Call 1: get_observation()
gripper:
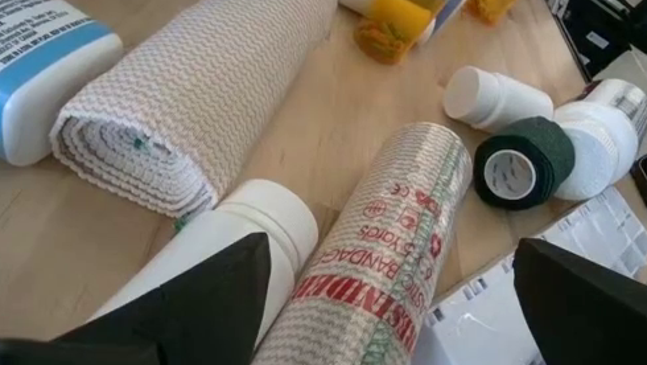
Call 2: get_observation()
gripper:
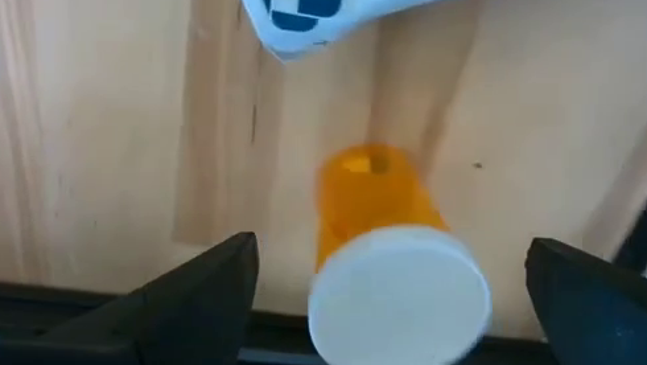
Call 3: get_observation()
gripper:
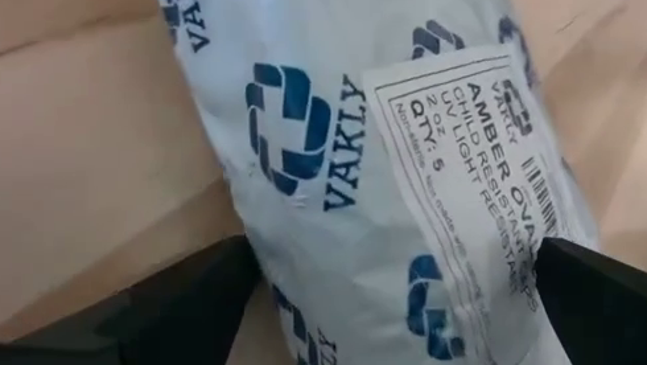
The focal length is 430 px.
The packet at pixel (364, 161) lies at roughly 7.5cm from the camera.
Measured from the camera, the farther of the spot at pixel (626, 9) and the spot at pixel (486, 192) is the spot at pixel (626, 9).
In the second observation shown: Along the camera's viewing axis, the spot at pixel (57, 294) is 18.2cm out.
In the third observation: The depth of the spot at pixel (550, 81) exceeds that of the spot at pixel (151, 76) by 7.3cm.
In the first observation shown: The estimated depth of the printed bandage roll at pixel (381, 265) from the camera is 14.1cm.
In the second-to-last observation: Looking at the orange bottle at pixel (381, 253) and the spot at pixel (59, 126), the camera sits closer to the orange bottle at pixel (381, 253).
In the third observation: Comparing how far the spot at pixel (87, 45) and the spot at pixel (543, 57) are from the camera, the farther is the spot at pixel (543, 57).
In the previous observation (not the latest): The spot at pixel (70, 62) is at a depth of 14.2cm.
